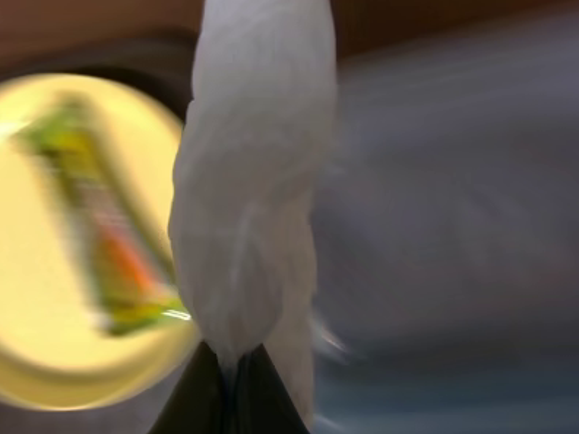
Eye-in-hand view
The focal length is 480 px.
Question: Identify whichever of the point at (271,424) and the point at (547,8) lies farther from the camera.
(a) the point at (547,8) (b) the point at (271,424)
Answer: (a)

Question: Quick one: depth of the point at (323,382)?
(a) 25.3 inches (b) 6.4 inches (c) 16.0 inches (d) 10.1 inches
Answer: (d)

Question: how far away is the point at (8,374) from the camera in this shot
(a) 10.2 inches (b) 14.9 inches
Answer: (a)

Question: What's the depth to the point at (345,424)?
(a) 2.2 inches (b) 10.1 inches (c) 1.0 inches (d) 4.7 inches
Answer: (b)

Question: I need the actual distance from the point at (8,374) to the point at (566,424), not the on-screen one.
(a) 2.5 inches (b) 25.1 inches (c) 11.7 inches (d) 5.4 inches
Answer: (c)

Question: Tell me the distance between the point at (323,382) and the point at (271,424).
(a) 8.0 inches (b) 13.6 inches
Answer: (a)

Question: Roughly how far is the point at (547,8) from the point at (341,433) in the actual scene?
(a) 5.4 inches (b) 17.0 inches (c) 9.5 inches
Answer: (c)

